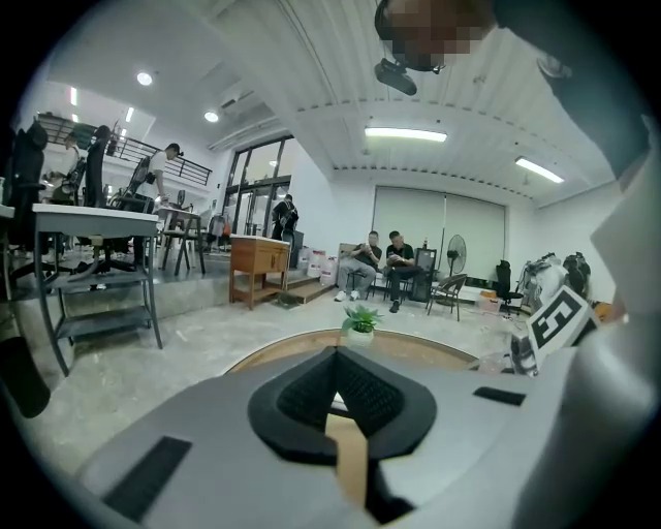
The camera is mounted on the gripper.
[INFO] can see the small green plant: Yes.
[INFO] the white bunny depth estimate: White bunny not visible.
